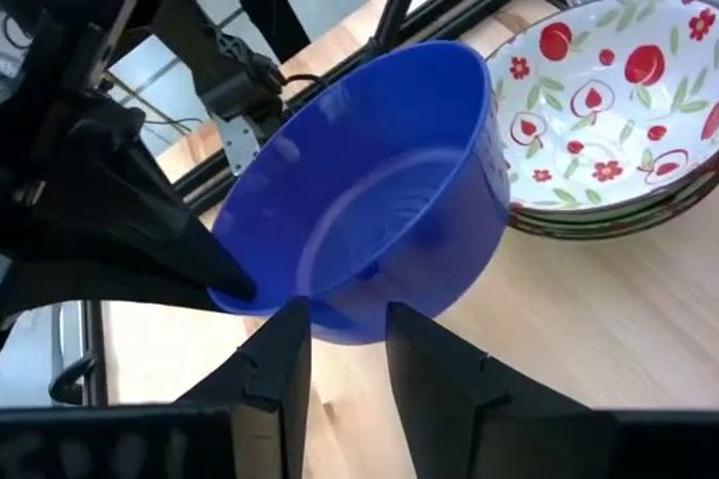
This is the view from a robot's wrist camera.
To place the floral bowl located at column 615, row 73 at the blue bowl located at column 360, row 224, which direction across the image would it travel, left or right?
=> Left
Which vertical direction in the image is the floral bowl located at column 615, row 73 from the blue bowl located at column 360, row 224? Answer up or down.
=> Up
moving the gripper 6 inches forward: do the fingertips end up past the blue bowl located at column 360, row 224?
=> Yes
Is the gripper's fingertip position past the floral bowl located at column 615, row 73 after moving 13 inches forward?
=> Yes
